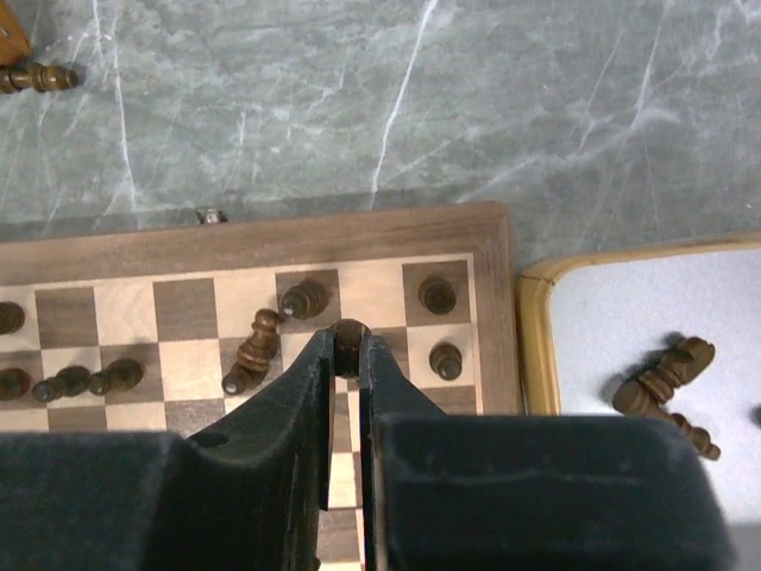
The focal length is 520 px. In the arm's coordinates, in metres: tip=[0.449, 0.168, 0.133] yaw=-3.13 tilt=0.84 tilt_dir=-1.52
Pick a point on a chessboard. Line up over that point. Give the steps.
Chessboard: at (146, 296)
Going straight down, the gripper lands at: (371, 316)
Offset right in the image ≈ -0.111 m
Offset up in the image ≈ 0.010 m
Image right, in the arm's axes = (cos(yaw), sin(yaw)) = (cos(-3.13), sin(-3.13)) = (-1.000, -0.012)
Image up, in the arm's axes = (-sin(yaw), cos(yaw)) = (0.012, -1.000)
Move = offset right * image right + offset up * image up = -0.111 * (-1.000, -0.012) + 0.010 * (0.012, -1.000) = (0.111, -0.009) m
Target = tip + move = (0.449, 0.168) + (0.111, -0.009) = (0.560, 0.159) m
Length of the move = sqrt(0.111^2 + (-0.009)^2) = 0.111 m
Already lined up (within 0.02 m)? 0.111 >= 0.02, so no
